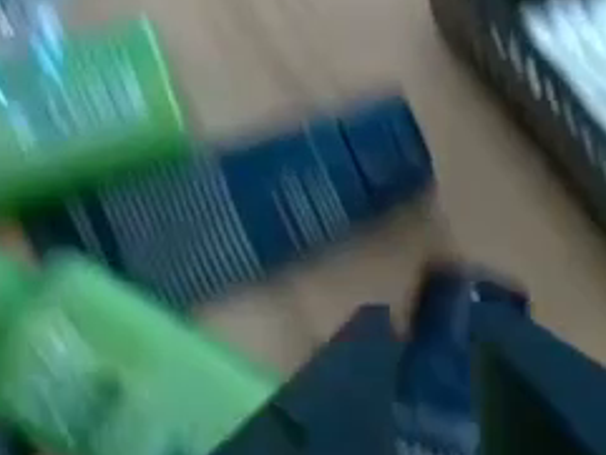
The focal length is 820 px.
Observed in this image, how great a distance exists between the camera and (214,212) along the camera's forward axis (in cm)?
20.2

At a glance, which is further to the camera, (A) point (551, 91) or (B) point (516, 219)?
(B) point (516, 219)

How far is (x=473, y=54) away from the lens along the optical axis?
0.221 meters

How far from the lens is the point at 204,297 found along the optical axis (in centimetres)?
20.4

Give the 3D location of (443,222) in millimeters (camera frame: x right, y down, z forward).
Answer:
(39, -1, 219)

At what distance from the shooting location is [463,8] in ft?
0.679

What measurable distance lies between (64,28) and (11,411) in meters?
0.109

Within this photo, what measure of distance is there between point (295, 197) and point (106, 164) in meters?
0.047

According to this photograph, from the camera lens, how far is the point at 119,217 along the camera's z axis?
0.674 ft

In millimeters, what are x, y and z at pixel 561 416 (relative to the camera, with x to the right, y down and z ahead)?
(23, 17, 71)

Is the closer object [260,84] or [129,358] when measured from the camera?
[129,358]

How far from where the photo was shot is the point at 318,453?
6.6 cm

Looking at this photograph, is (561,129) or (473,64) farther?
(473,64)

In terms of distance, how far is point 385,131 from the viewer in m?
0.199

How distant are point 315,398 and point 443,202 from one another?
15.1 cm

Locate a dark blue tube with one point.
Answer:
[431, 418]

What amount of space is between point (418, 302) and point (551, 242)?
4.6cm

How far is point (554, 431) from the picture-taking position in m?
0.071
